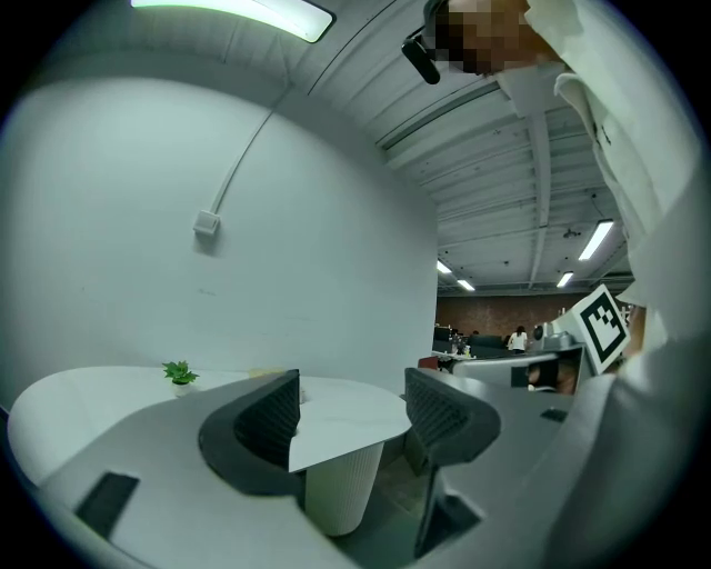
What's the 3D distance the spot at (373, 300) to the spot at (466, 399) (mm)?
1131 millimetres
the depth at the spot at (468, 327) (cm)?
494.3 centimetres
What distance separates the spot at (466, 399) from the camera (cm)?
5.2 centimetres
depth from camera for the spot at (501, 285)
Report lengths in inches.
176.7 inches
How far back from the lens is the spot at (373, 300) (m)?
1.178 metres
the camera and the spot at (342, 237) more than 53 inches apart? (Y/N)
N
